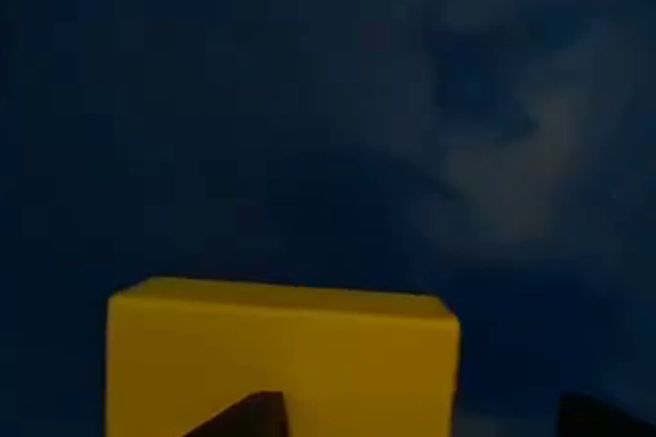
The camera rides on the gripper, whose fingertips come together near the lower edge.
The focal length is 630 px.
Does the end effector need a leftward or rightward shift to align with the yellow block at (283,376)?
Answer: left
